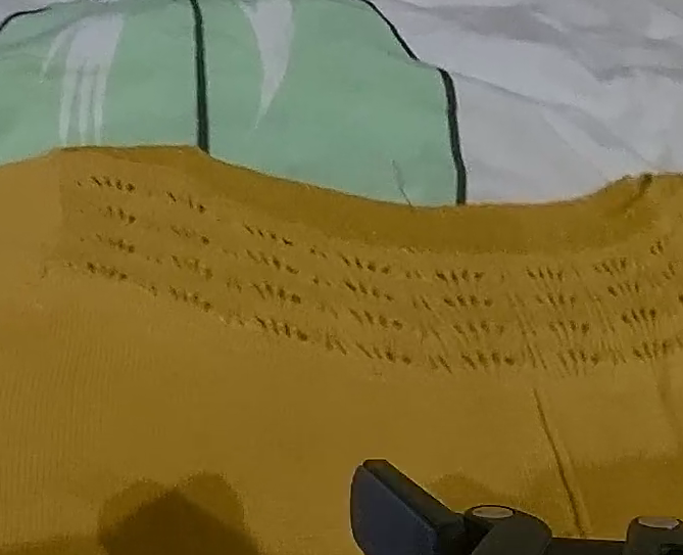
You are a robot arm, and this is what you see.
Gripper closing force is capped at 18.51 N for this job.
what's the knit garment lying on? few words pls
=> on a printed fabric sheet
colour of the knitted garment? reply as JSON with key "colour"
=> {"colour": "mustard yellow"}
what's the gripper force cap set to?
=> The gripper closing force is capped at 18.51 N.
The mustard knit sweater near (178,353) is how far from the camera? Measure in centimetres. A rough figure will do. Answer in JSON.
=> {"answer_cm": 20}
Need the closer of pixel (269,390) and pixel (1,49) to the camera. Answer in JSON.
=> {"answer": "pixel (269,390)"}
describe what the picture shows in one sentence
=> A mustard-yellow knit garment with rows of small openwork holes near its edge lies on a white and green printed sheet, with part of a dark gripper at the bottom of the view.
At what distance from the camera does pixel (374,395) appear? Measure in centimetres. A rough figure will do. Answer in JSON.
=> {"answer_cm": 21}
